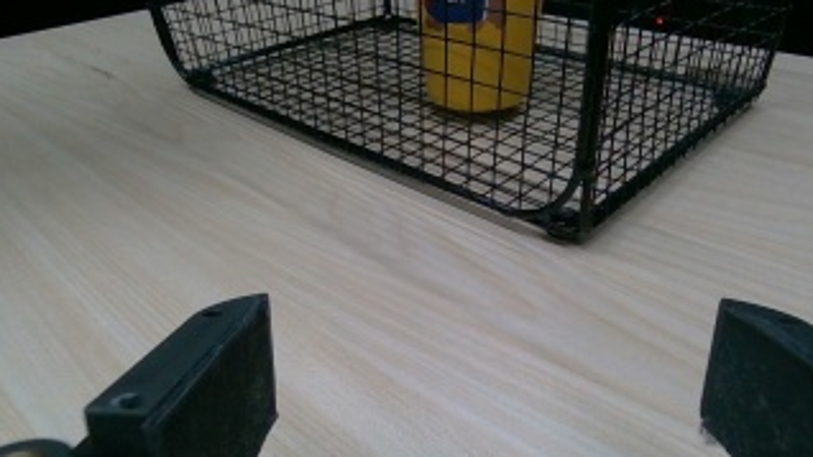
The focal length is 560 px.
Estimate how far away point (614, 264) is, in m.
0.21
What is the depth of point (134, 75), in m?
0.41
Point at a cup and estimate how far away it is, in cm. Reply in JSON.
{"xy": [476, 8], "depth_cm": 27.8}
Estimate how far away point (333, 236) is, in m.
0.23
